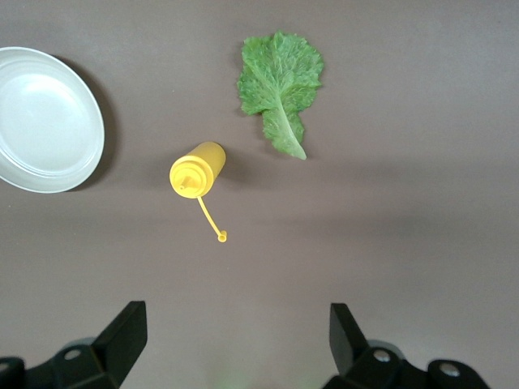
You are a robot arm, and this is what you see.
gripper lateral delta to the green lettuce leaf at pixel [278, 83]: Right 4 centimeters.
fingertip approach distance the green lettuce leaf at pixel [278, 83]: 28 centimeters.
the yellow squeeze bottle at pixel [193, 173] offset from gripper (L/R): Left 6 centimeters.
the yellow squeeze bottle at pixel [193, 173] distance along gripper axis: 17 centimeters.
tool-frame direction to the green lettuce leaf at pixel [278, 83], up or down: Up.
